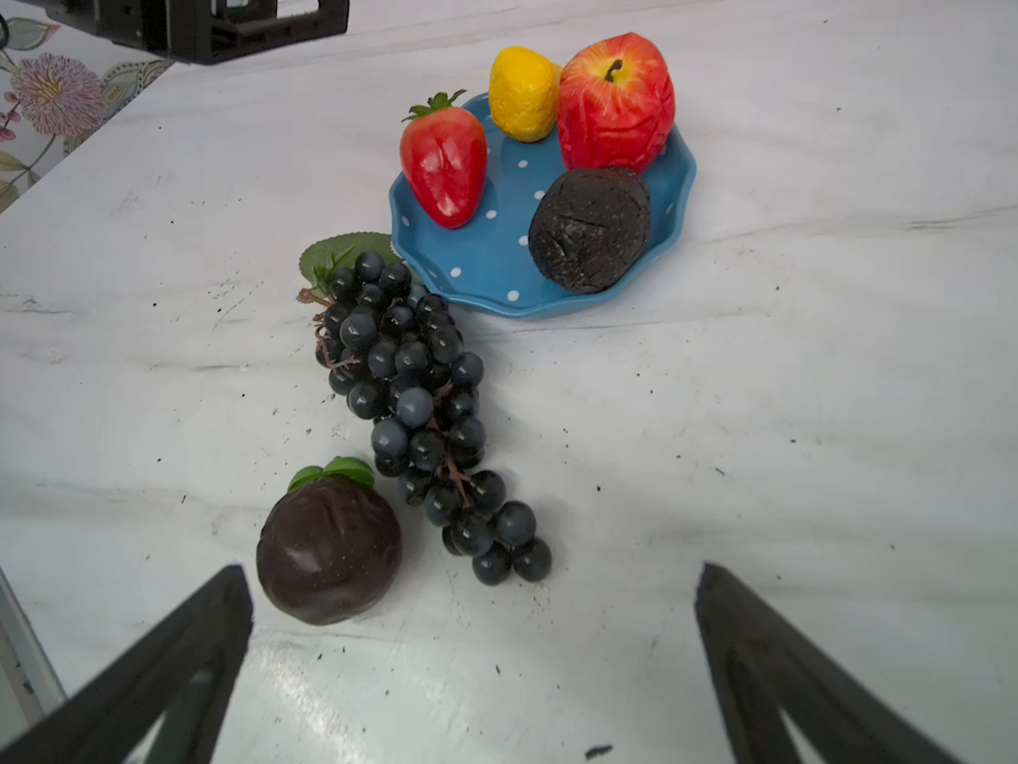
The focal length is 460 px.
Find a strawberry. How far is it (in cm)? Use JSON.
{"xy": [443, 141], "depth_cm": 28.9}
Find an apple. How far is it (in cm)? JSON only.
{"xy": [616, 83], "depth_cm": 25.0}
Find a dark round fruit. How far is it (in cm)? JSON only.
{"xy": [530, 559], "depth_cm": 20.3}
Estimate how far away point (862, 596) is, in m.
0.18
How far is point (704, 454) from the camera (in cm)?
22.2
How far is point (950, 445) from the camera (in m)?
0.20
